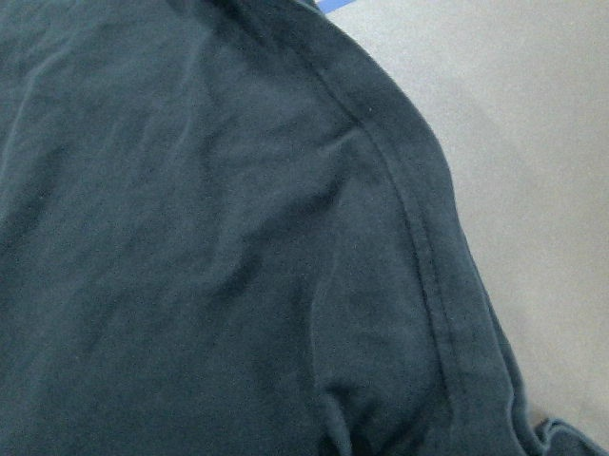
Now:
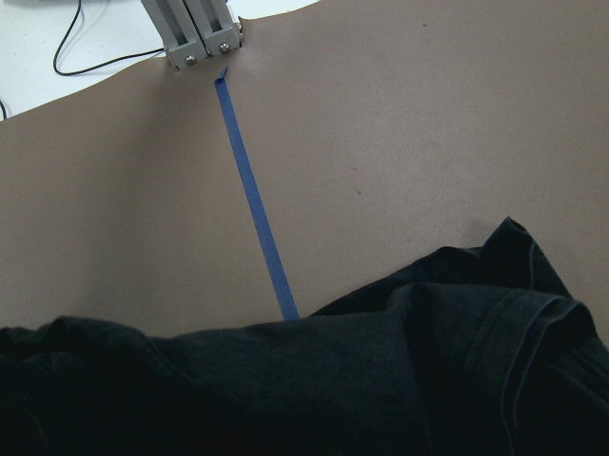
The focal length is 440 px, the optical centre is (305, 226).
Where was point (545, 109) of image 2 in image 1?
out of view
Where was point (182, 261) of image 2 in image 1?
out of view
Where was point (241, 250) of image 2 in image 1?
out of view
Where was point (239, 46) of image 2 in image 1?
out of view
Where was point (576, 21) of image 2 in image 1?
out of view
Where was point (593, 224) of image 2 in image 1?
out of view
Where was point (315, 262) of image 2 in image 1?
out of view
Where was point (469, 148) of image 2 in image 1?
out of view
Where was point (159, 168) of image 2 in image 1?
out of view
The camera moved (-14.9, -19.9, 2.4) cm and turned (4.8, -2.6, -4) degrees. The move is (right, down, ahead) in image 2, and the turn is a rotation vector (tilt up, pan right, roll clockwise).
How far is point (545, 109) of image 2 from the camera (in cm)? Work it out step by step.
Match in image 1: out of view, so can't triangulate
Depth by eye ≈ 32.1 cm
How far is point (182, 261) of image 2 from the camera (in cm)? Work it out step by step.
Match in image 1: out of view, so can't triangulate
Depth by eye ≈ 31.7 cm
